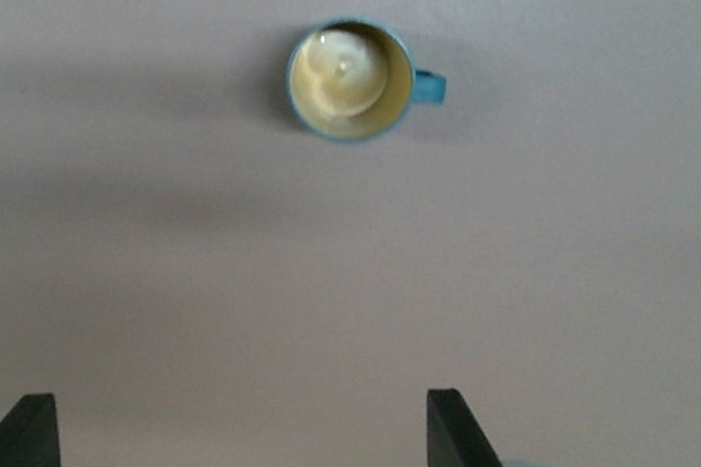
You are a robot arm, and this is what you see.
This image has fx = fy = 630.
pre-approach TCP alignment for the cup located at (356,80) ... 69 mm right, then 92 mm up
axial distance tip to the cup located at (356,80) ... 345 mm
